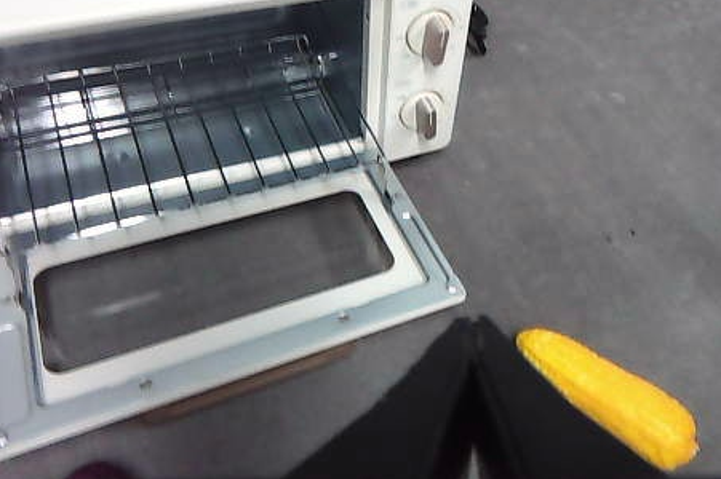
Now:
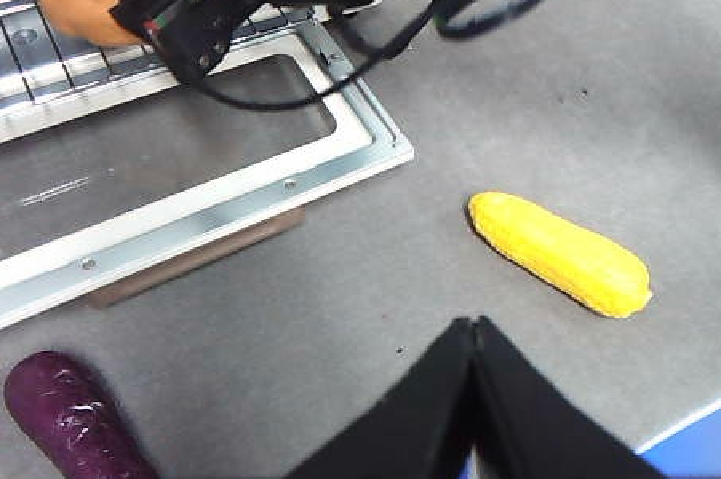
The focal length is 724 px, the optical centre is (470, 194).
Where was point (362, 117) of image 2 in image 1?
[418, 255]
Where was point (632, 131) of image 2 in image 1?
[679, 275]
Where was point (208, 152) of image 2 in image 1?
[270, 279]
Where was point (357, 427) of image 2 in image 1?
on the gripper
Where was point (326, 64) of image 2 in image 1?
[390, 203]
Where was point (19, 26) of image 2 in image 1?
[115, 149]
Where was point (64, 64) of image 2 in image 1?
[150, 188]
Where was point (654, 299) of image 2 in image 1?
[701, 452]
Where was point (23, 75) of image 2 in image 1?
[111, 195]
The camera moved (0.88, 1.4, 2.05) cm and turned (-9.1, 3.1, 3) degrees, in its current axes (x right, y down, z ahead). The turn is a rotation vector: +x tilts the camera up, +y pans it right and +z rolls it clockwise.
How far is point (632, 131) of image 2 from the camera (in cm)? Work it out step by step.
Match in image 1: (679, 275)
Lens distortion: small
Corrected for the turn = (679, 275) rotated by (9.1, -3.1, -3) degrees = (637, 150)
Shift in y = 150 - 131 = 19 px
Pixels from centre = 150 - 194 = -44 px
Depth = (focal length × move down - pixels from centre × move ahead) / shift = (724 × 1.4 - (-44) × 2.05) / 19 = (1013.6 - (-90.2)) / 19 = 1103.8 / 19 = 58.1 cm
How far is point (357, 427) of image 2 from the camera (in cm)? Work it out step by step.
Match in image 1: it moves with the camera, so can't triangulate
Depth by eye ≈ 9.1 cm
